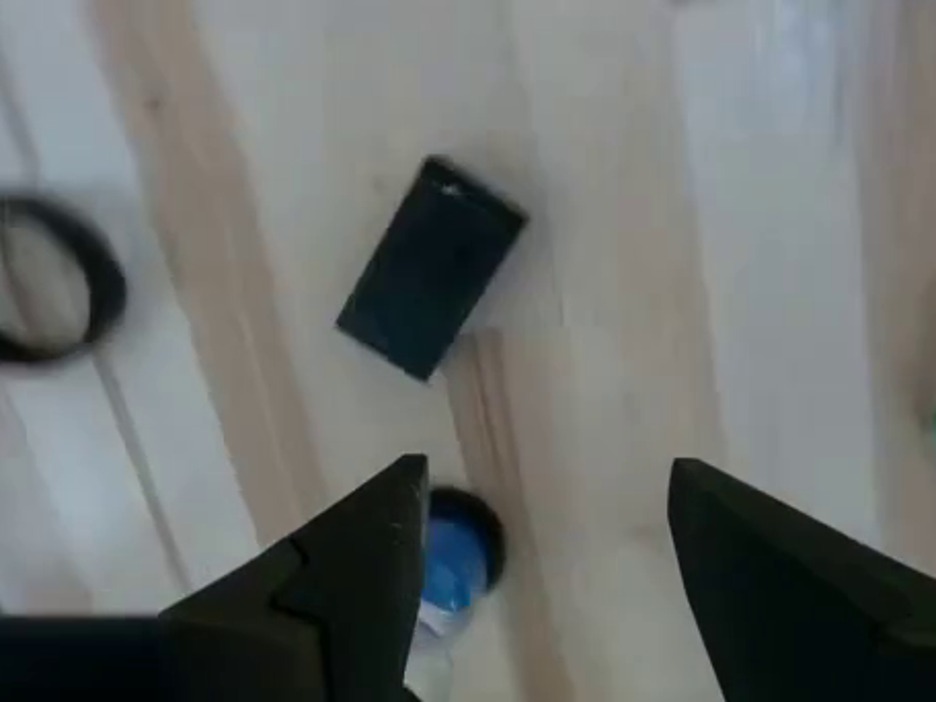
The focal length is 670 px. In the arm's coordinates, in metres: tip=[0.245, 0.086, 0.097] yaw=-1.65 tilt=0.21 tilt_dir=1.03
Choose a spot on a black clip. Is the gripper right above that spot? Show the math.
Black clip: pixel (430, 267)
Spot straight below the gripper: (585, 341)
Error right in the picture ≈ -0.046 m
Error up in the picture ≈ 0.024 m
Picture right, in the arm's axes = (cos(yaw), sin(yaw)) = (cos(-1.65), sin(-1.65)) = (-0.079, -0.997)
Picture up, in the arm's axes = (-sin(yaw), cos(yaw)) = (0.997, -0.079)
Move = error right × picture right + error up × picture up = -0.046 × (-0.079, -0.997) + 0.024 × (0.997, -0.079) = (0.028, 0.044) m
Goal = tip + move = (0.245, 0.086) + (0.028, 0.044) = (0.273, 0.130) m
Length of the move = √(0.028² + 0.044²) = 0.052 m
Lined up (within 0.02 m)? 0.052 ≥ 0.02, so no
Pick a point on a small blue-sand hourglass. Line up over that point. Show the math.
Small blue-sand hourglass: pixel (448, 553)
Spot straight below the gripper: (585, 341)
Error right in the picture ≈ -0.042 m
Error up in the picture ≈ -0.071 m
Picture right, in the arm's axes = (cos(yaw), sin(yaw)) = (cos(-1.65), sin(-1.65)) = (-0.079, -0.997)
Picture up, in the arm's axes = (-sin(yaw), cos(yaw)) = (0.997, -0.079)
Move = error right × picture right + error up × picture up = -0.042 × (-0.079, -0.997) + (-0.071) × (0.997, -0.079) = (-0.067, 0.047) m
Goal = tip + move = (0.245, 0.086) + (-0.067, 0.047) = (0.178, 0.133) m
Length of the move = √((-0.067)² + 0.047²) = 0.082 m
Lined up already (within 0.02 m)? 0.082 ≥ 0.02, so no
